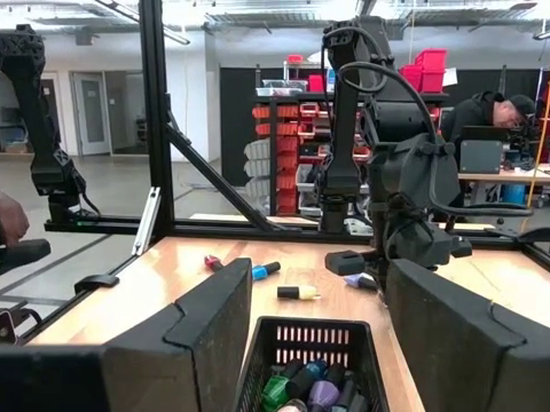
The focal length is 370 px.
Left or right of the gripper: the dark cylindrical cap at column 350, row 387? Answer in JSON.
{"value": "right"}
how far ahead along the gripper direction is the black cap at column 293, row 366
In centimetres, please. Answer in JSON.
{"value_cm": 19.5}
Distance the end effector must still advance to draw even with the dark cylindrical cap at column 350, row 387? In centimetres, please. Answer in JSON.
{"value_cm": 16.7}
